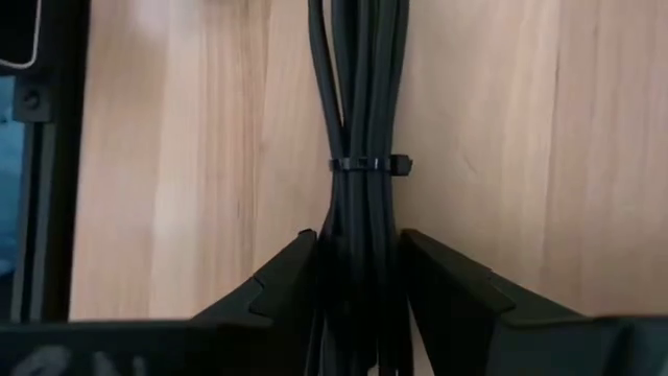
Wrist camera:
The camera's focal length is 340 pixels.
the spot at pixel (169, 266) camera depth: 12.1 centimetres.
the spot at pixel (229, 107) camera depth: 11.6 centimetres.
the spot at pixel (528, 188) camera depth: 9.1 centimetres.
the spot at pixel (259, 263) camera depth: 11.1 centimetres.
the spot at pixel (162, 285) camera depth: 12.2 centimetres.
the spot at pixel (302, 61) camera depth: 10.9 centimetres.
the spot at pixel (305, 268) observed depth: 7.7 centimetres.
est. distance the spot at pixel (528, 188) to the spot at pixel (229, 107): 9.6 centimetres.
